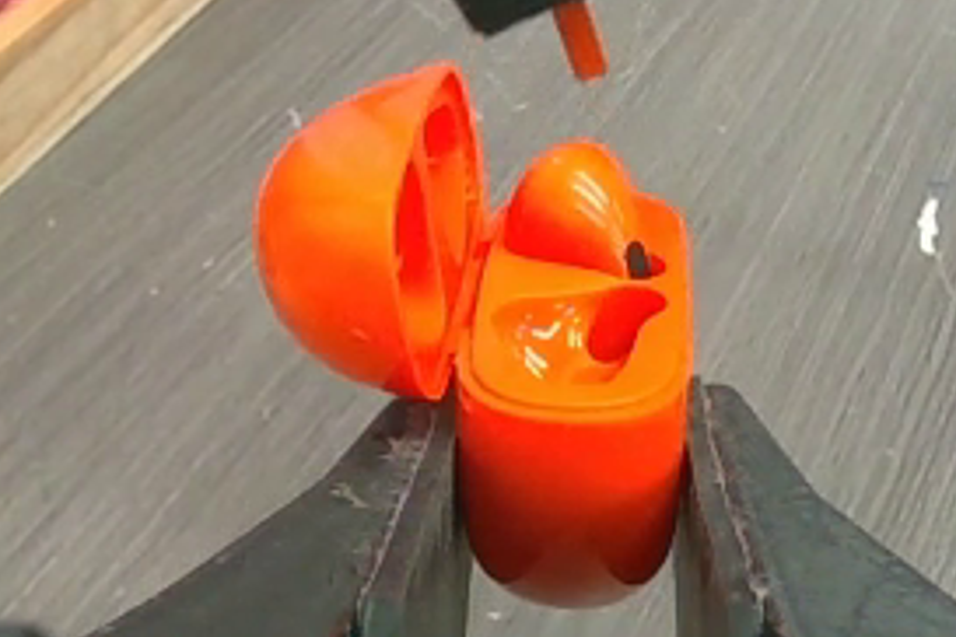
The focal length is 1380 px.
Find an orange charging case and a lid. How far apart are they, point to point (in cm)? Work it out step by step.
Orange charging case: pixel (548, 309), depth ≈ 12.9 cm
Lid: pixel (365, 215), depth ≈ 11.3 cm
Difference across the image ≈ 1.7 cm
Depth difference = 12.9 - 11.3 = 1.6 cm
Distance = √(difference across the image² + depth difference²) = √(1.7² + 1.6²) = 2.3 cm
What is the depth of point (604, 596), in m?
0.13
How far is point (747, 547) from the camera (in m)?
0.10
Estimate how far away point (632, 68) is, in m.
0.58
